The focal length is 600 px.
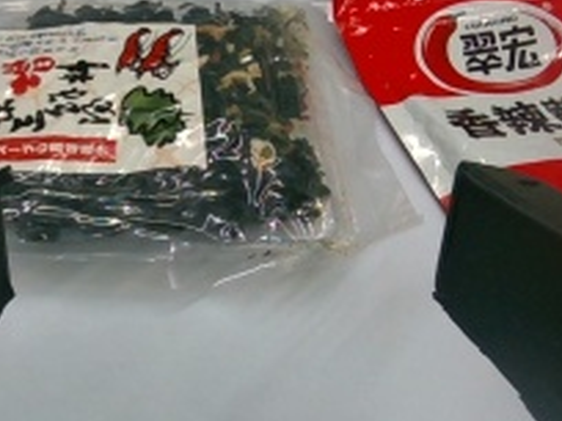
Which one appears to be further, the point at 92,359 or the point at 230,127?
the point at 230,127

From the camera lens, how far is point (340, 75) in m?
0.302

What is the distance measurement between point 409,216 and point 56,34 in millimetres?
180

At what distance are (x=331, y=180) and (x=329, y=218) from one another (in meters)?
0.022

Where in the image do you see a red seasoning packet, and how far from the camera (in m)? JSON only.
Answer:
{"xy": [538, 75], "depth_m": 0.336}

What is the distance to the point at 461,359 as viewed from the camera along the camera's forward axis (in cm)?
22.7

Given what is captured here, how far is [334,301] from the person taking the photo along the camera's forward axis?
232 millimetres

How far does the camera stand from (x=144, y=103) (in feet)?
0.801

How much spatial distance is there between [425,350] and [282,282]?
57mm

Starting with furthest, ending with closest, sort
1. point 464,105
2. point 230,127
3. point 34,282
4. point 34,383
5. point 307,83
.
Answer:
point 464,105
point 307,83
point 230,127
point 34,282
point 34,383

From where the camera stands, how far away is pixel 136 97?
246 mm

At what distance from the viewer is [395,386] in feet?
0.706

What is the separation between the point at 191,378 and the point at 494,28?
25.6 centimetres

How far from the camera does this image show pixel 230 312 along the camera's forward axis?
0.726ft

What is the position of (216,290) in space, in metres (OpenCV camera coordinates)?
(-0.025, 0.030, 0.226)

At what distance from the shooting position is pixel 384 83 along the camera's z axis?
315mm

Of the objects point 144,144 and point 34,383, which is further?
point 144,144

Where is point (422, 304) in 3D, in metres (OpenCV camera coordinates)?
(0.053, 0.036, 0.239)
